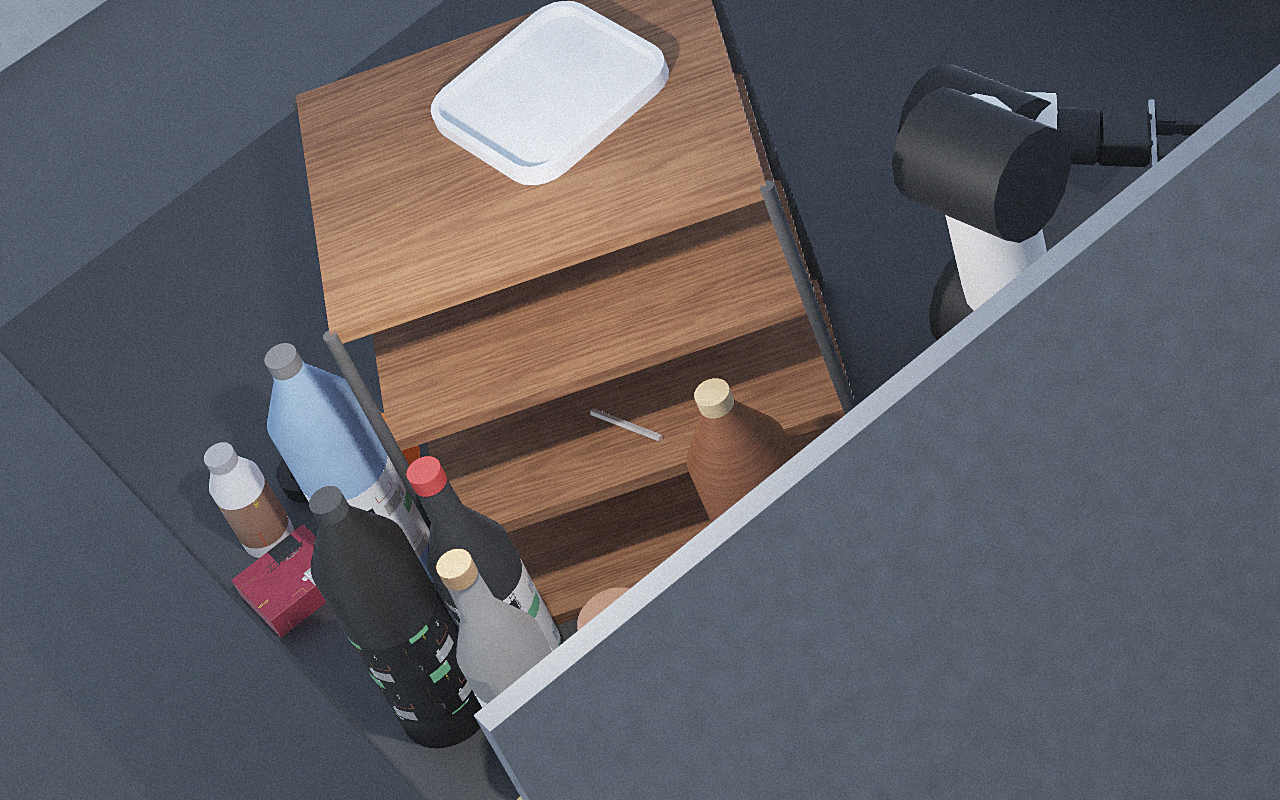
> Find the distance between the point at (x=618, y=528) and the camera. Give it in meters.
Measured from the camera, the point at (x=618, y=528) is 2.89 m away.
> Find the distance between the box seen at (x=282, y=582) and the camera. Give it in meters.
Measured from the camera, the box seen at (x=282, y=582) is 2.95 m away.
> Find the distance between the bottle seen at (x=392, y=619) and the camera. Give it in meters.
Measured from the camera, the bottle seen at (x=392, y=619) is 2.66 m away.
